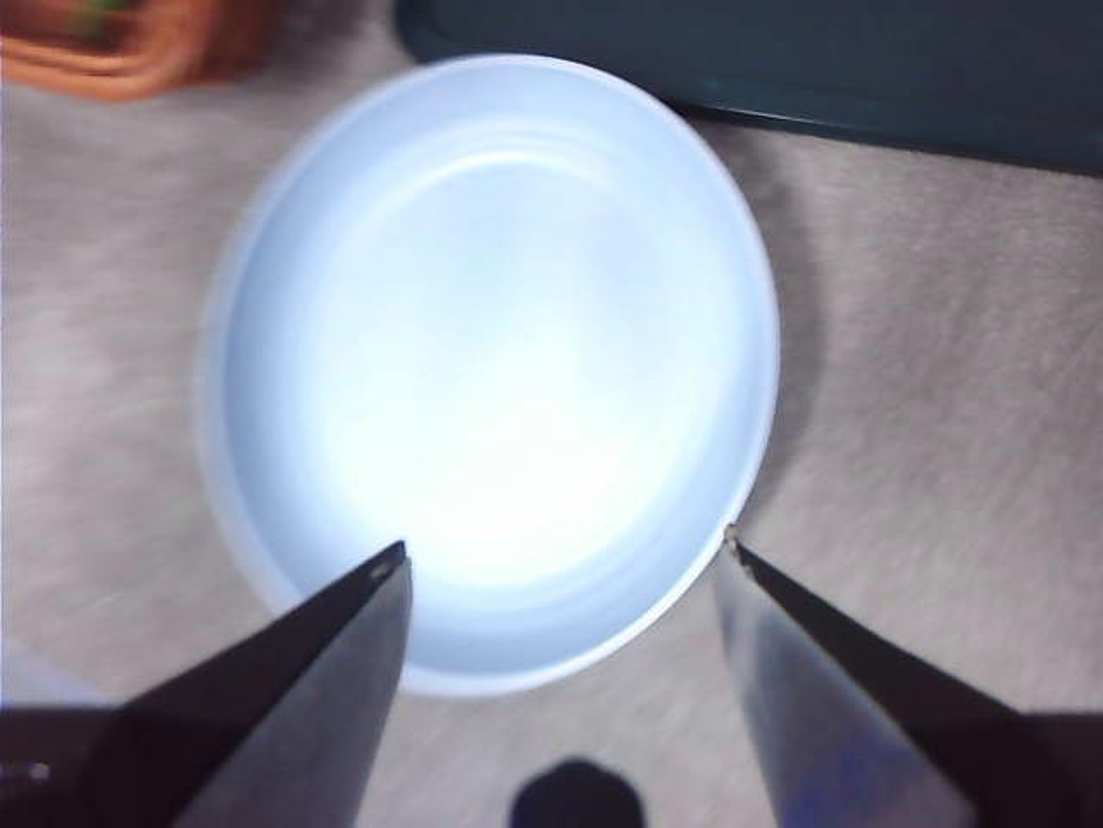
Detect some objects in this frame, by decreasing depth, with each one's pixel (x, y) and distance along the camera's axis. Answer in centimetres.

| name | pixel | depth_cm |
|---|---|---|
| light blue plastic object | [510, 319] | 26.8 |
| dark teal tray | [1005, 80] | 21.9 |

